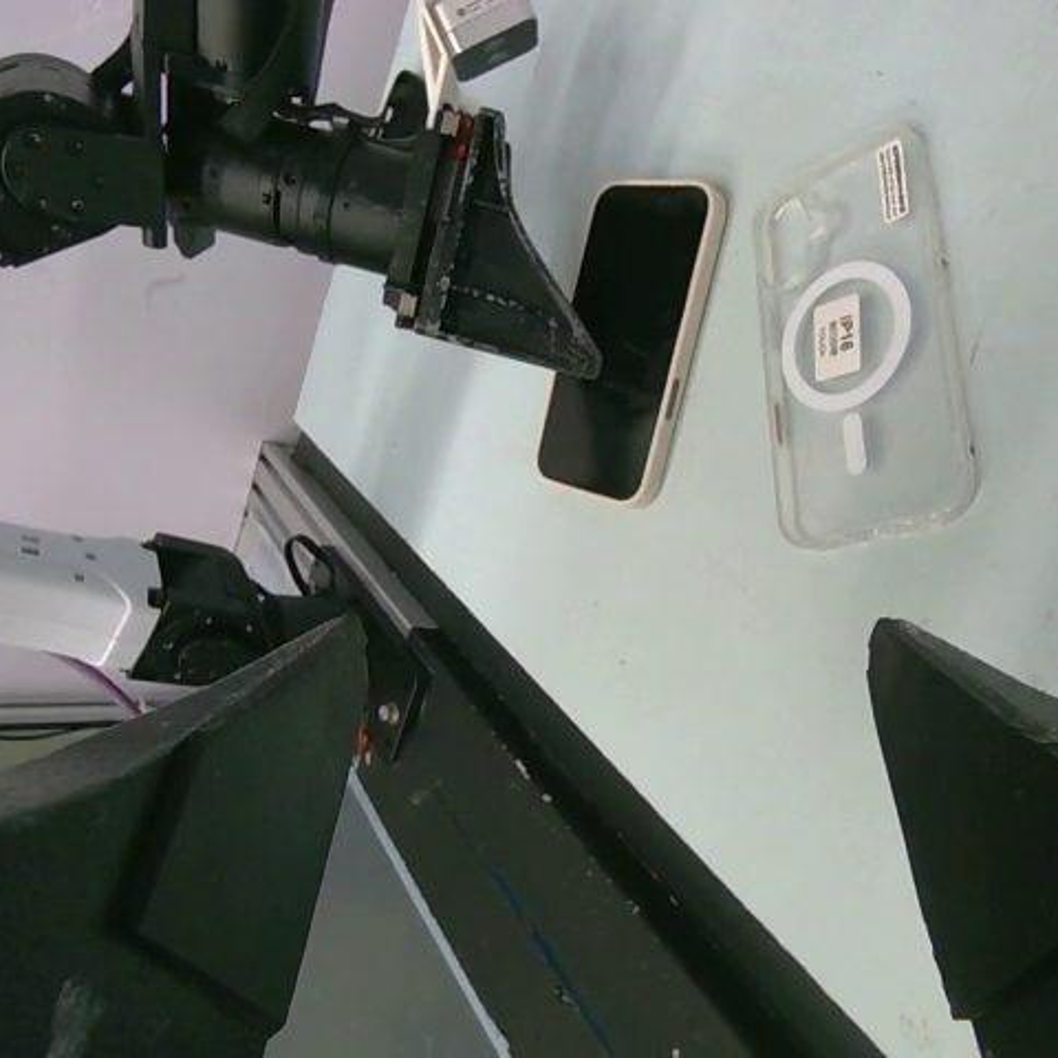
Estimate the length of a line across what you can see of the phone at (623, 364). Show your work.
Physical size: about 14.9 cm
Endpoints: (592, 492), (668, 181)
Size in pixels = sqrt((668 - 592)^2 + (492 - 181)^2) = 320 px
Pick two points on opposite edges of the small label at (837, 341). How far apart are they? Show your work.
Physical size: about 3.0 cm
Endpoints: (837, 300), (837, 378)
Size in pixels = 378 - 300 = 78 px
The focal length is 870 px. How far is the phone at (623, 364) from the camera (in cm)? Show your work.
Depth = focal length * physical size / size in pixels = 870 * 14.9 / 320 = 40.5 cm
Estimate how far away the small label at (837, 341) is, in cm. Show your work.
Depth = focal length * physical size / size in pixels = 870 * 3.0 / 78 = 33.5 cm
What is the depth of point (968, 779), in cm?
10.7
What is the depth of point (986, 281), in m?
0.287
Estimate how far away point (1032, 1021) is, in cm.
9.1
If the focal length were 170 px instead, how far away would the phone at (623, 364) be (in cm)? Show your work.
Depth = focal length * physical size / size in pixels = 170 * 14.9 / 320 = 7.9 cm
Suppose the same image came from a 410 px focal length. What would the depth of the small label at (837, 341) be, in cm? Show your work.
Depth = focal length * physical size / size in pixels = 410 * 3.0 / 78 = 15.8 cm
